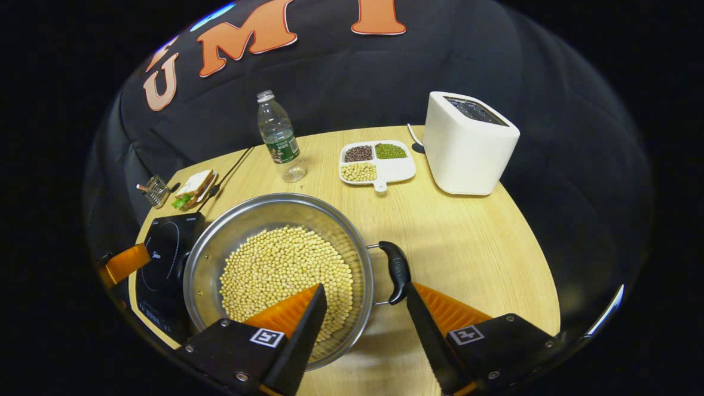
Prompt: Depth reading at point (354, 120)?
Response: 56.1 cm

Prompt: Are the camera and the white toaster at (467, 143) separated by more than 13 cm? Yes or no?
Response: Yes

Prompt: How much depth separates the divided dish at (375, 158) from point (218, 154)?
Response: 24.8 cm

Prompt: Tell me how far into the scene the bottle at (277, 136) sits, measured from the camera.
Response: 32.9 cm

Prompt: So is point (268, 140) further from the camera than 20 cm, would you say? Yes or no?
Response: Yes

